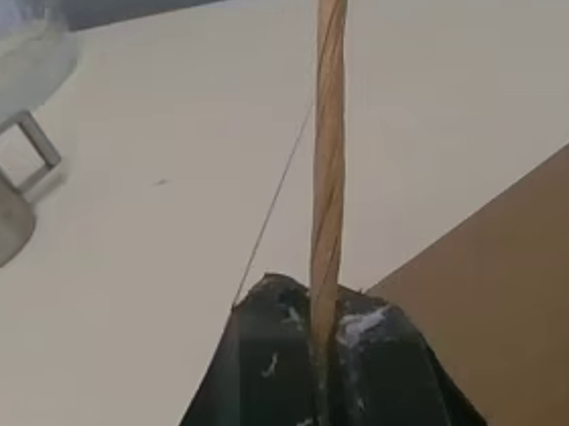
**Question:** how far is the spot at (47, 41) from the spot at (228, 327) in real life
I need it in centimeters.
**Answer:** 69.9 centimeters

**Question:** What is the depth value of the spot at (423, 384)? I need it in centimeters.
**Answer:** 7.1 centimeters

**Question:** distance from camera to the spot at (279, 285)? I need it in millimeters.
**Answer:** 88 millimeters

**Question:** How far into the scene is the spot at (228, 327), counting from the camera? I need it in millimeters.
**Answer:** 81 millimeters

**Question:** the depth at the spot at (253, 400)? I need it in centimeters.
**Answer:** 6.9 centimeters

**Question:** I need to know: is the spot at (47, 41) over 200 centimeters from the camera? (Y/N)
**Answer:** N

